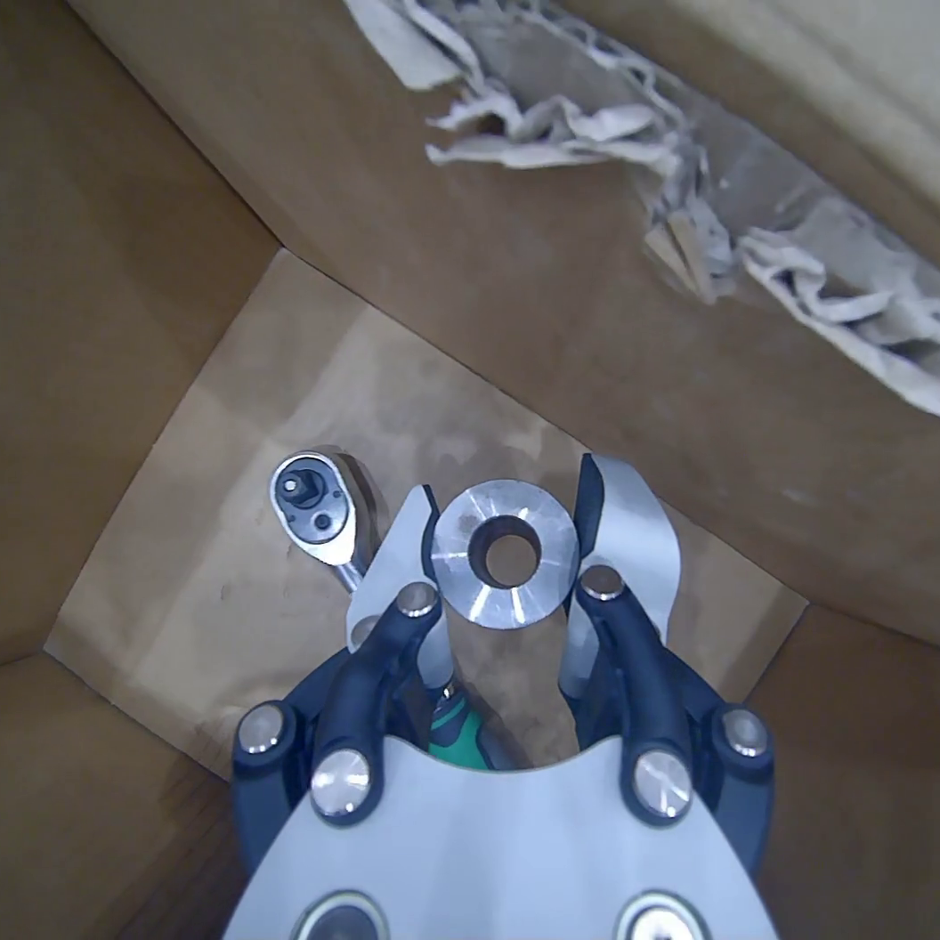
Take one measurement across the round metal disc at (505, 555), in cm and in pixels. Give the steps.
Actual size ≈ 3.6 cm
Opposite edges: (505, 480), (505, 628)
Apparent size = 628 - 480 = 148 px
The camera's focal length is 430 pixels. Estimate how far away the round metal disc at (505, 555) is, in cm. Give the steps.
Distance from the camera = focal length × actual size / apparent size = 430 × 3.6 / 148 = 10.5 cm
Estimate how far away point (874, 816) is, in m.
0.13
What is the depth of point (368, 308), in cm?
18.2
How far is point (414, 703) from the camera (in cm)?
8.1
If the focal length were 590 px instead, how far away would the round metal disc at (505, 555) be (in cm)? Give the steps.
Distance from the camera = focal length × actual size / apparent size = 590 × 3.6 / 148 = 14.4 cm
